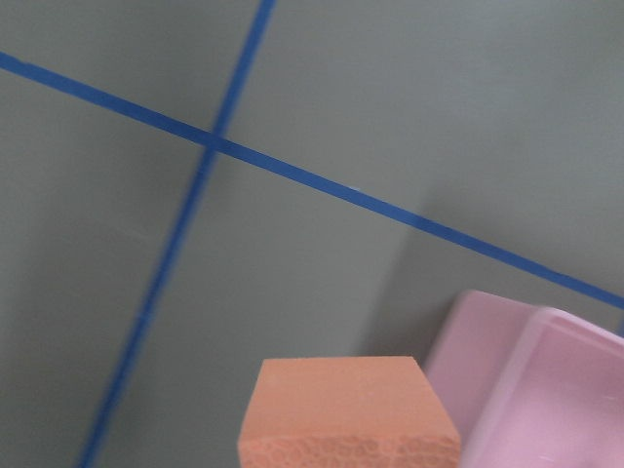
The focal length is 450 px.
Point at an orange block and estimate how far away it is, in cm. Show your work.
Location: (319, 411)
Edge pixels: (247, 412), (445, 412)
Apparent size = 445 - 247 = 198 px
True size ~ 4.9 cm
Distance from the camera = focal length * true size / apparent size = 450 * 4.9 / 198 = 11.1 cm
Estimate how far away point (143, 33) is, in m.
0.303
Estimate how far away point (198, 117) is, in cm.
31.6
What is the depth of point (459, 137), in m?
0.352
